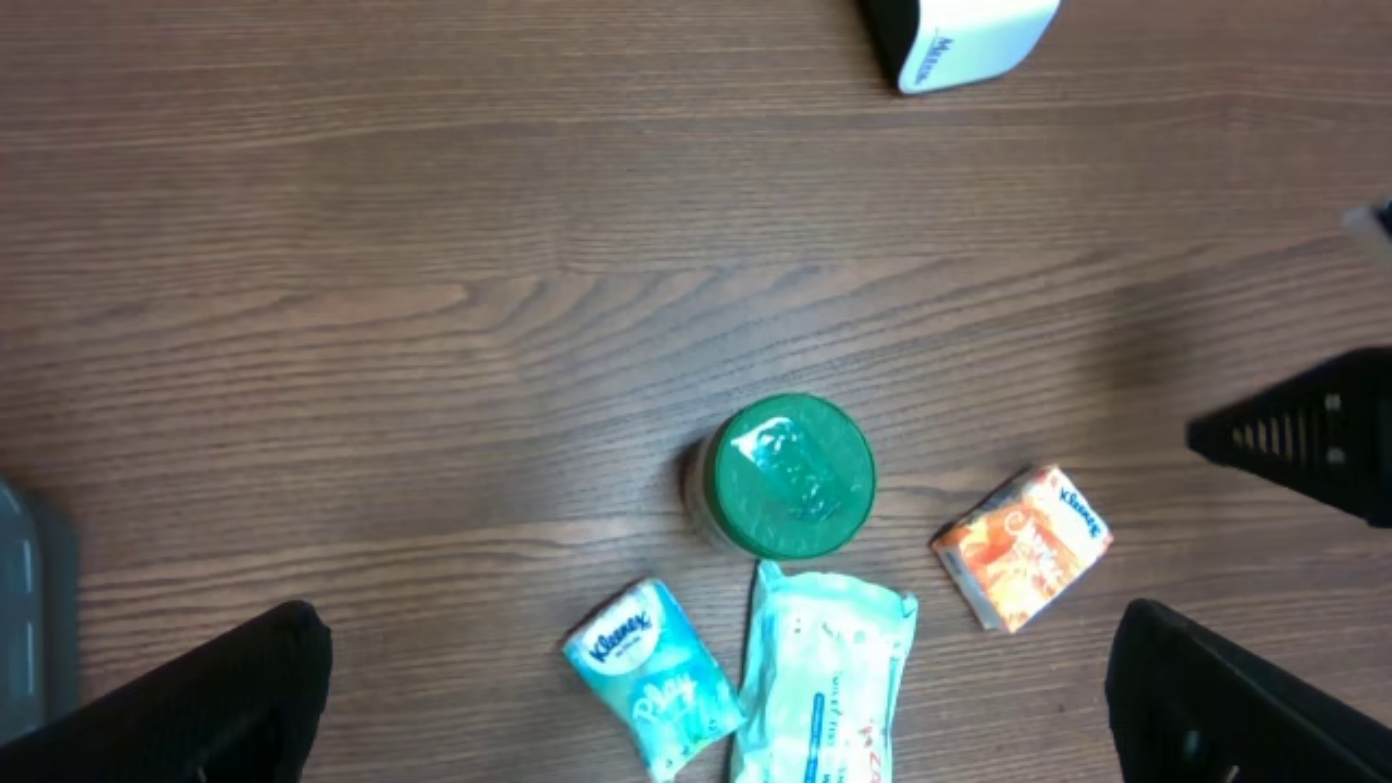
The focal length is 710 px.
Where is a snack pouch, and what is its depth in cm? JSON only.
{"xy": [834, 623], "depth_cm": 32.4}
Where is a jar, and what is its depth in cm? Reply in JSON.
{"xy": [779, 475], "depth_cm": 27.0}
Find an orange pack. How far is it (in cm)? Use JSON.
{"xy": [1032, 540], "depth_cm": 34.6}
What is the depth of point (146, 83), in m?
0.35
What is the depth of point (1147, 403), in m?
0.40
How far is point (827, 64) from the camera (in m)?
0.41
